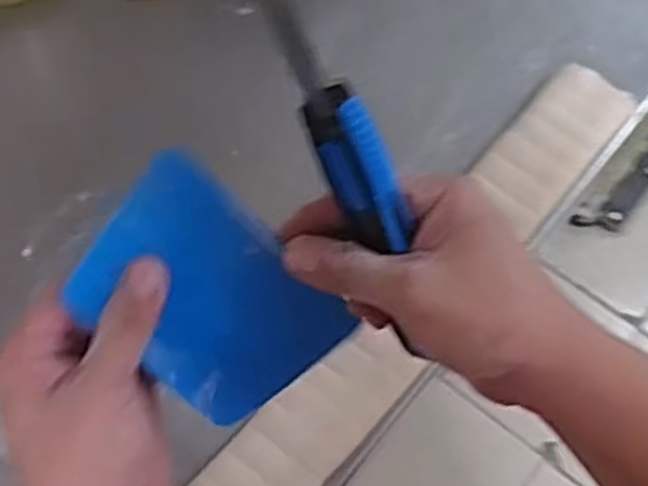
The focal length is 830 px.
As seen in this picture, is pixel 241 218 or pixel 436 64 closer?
pixel 241 218

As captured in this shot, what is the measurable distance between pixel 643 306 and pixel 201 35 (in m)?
1.086

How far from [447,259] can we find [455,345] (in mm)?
37

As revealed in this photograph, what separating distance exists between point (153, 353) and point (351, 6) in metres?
0.496

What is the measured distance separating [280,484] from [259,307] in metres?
0.231

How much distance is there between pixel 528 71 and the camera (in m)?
0.745

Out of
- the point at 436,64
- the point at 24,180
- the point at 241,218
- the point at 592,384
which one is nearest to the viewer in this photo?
the point at 592,384

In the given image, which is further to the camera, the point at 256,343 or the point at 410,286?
the point at 256,343

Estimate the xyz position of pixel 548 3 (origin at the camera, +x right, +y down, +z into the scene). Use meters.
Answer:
(0.209, -0.225, 0.801)

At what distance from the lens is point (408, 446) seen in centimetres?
138.6

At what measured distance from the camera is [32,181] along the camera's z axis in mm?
873

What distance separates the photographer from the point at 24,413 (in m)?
0.353

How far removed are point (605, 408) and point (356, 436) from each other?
0.281m

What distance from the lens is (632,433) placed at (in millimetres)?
343

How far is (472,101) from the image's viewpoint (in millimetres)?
738

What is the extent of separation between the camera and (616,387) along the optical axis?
1.116ft

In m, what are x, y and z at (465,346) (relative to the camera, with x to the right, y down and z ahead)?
(0.058, 0.043, 0.350)

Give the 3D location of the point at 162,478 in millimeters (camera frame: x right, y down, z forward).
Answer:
(-76, 109, 379)

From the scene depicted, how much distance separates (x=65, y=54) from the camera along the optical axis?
0.883 metres

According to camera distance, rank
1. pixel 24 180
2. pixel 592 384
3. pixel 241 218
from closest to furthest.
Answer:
pixel 592 384 → pixel 241 218 → pixel 24 180

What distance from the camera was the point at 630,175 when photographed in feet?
5.369

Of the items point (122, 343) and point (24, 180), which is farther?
point (24, 180)

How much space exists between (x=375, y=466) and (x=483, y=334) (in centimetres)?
108.4
